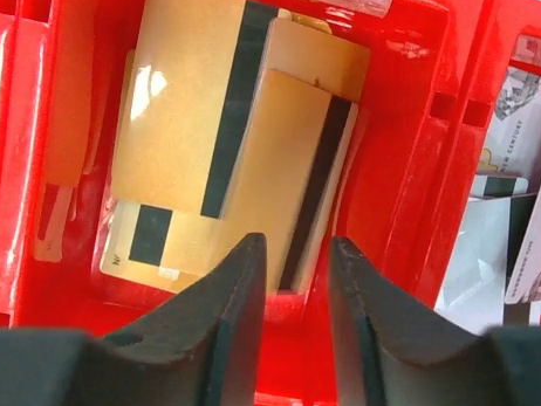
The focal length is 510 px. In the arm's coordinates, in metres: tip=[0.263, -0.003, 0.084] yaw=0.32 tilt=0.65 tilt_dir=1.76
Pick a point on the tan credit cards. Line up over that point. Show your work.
Tan credit cards: pixel (187, 125)
Spot straight below the gripper: (282, 195)
Error right in the image: about -0.036 m
Error up in the image: about 0.029 m
Image right, in the arm's axes = (cos(yaw), sin(yaw)) = (cos(0.32), sin(0.32)) = (0.949, 0.315)
Image up, in the arm's axes = (-sin(yaw), cos(yaw)) = (-0.315, 0.949)
Move = error right * image right + error up * image up = -0.036 * (0.949, 0.315) + 0.029 * (-0.315, 0.949) = (-0.043, 0.016) m
Target = tip + move = (0.263, -0.003) + (-0.043, 0.016) = (0.220, 0.013) m
Length of the move = sqrt((-0.043)^2 + 0.016^2) = 0.046 m
Lined up to begin with (within 0.02 m)? 0.046 >= 0.02, so no
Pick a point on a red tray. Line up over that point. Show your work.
Red tray: pixel (468, 55)
Spot straight below the gripper: (282, 195)
Error right in the image: about 0.050 m
Error up in the image: about 0.054 m
Image right, in the arm's axes = (cos(yaw), sin(yaw)) = (cos(0.32), sin(0.32)) = (0.949, 0.315)
Image up, in the arm's axes = (-sin(yaw), cos(yaw)) = (-0.315, 0.949)
Move = error right * image right + error up * image up = 0.050 * (0.949, 0.315) + 0.054 * (-0.315, 0.949) = (0.030, 0.067) m
Target = tip + move = (0.263, -0.003) + (0.030, 0.067) = (0.293, 0.064) m
Length of the move = sqrt(0.030^2 + 0.067^2) = 0.073 m
Lined up to begin with (within 0.02 m)? 0.073 >= 0.02, so no
